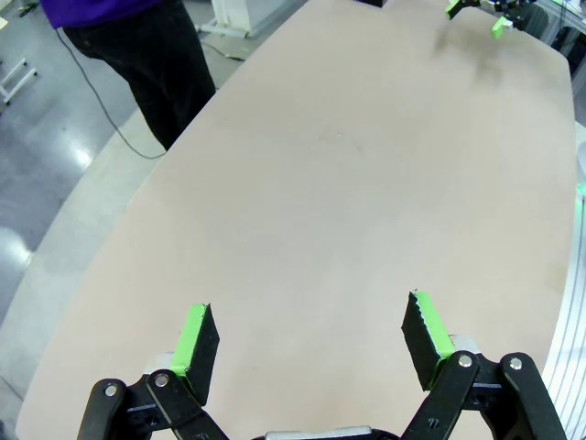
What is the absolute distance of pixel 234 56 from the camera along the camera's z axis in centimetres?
190.9

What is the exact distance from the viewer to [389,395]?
32.5 cm

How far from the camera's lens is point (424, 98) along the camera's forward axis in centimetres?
48.4

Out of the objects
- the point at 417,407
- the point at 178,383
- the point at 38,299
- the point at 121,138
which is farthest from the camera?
the point at 121,138

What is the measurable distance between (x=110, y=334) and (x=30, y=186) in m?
1.938

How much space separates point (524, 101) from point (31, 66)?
340.0 centimetres

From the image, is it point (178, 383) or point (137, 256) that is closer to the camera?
point (178, 383)

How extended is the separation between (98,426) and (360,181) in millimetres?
407

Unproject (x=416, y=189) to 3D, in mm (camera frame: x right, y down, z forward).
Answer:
(165, -47, 421)

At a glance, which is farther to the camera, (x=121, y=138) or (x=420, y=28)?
(x=121, y=138)

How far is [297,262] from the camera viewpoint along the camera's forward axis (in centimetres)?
39.6

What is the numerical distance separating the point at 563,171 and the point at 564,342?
30.9 cm

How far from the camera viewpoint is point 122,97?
1.806 m

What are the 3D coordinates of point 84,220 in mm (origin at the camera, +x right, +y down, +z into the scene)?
(-1094, -23, 1510)

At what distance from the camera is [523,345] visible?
326mm

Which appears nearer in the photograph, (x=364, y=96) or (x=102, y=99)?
(x=364, y=96)

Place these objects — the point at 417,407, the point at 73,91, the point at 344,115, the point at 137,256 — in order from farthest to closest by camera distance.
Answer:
the point at 73,91, the point at 344,115, the point at 137,256, the point at 417,407

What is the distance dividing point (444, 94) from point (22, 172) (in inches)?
93.95

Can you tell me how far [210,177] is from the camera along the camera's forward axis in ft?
1.490

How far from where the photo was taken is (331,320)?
36.5cm

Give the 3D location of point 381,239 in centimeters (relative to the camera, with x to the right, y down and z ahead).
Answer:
(10.9, 1.8, 39.8)

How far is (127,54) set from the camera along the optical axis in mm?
548

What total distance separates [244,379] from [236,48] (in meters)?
2.104
